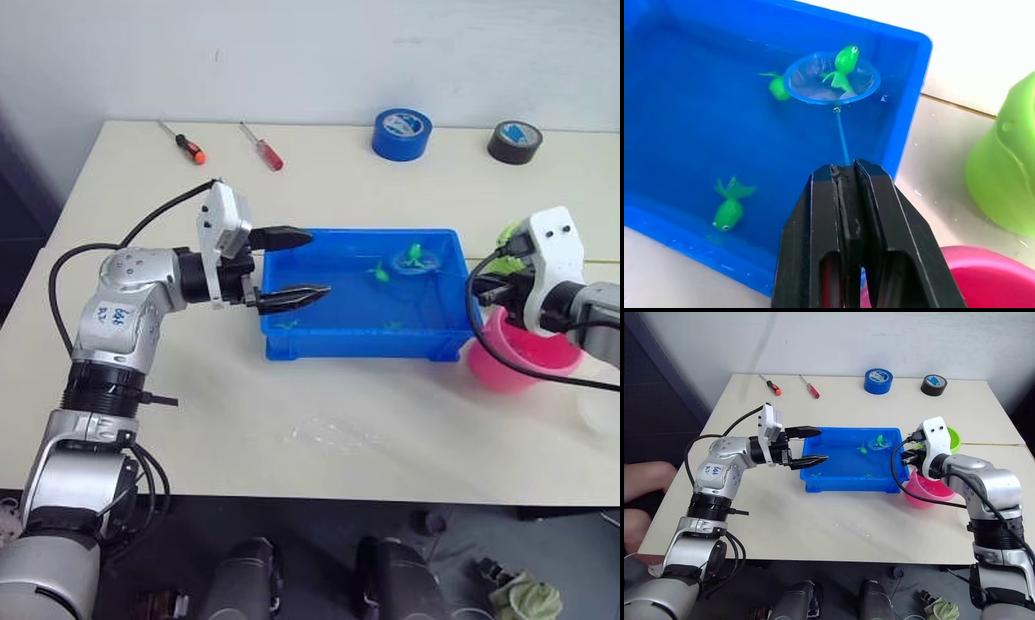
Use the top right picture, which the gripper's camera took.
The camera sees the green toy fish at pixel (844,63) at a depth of 20 centimetres.
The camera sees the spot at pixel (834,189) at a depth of 7 centimetres.
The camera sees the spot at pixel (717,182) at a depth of 19 centimetres.
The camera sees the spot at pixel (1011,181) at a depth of 14 centimetres.
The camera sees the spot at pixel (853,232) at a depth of 6 centimetres.
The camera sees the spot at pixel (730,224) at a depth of 17 centimetres.
